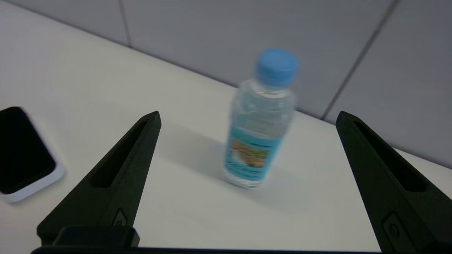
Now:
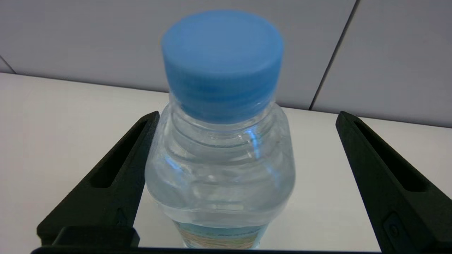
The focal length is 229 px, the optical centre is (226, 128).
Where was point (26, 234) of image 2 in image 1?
hidden
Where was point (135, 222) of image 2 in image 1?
[188, 152]
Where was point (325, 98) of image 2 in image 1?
[331, 113]
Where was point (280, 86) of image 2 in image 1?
[301, 97]
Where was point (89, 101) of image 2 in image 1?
[170, 77]
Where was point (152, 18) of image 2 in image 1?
[228, 34]
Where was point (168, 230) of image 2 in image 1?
[206, 162]
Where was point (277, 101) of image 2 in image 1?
[296, 108]
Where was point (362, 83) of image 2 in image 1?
[358, 108]
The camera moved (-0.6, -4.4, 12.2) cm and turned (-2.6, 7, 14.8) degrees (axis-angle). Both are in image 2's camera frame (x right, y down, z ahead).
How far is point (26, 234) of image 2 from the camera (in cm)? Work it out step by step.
Match in image 1: hidden, so can't triangulate
Depth ≈ 19.0 cm
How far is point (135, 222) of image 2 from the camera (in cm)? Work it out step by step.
Match in image 1: (188, 152)
Lens distortion: small
With the camera's turn undone = (188, 152) rotated by (2.6, -7, -14.8) degrees = (165, 155)
Parallax in y = 155 - 222 = -67 px
Pixels from centre = 155 - 128 = 27 px
Depth = (focal length · move down - pixels from centre · move ahead) / parallax = (229 · (-4.4) - 27 · 12.2) / (-67) = (-1007.6 - 329.4) / (-67) = -1337 / (-67) = 20.0 cm
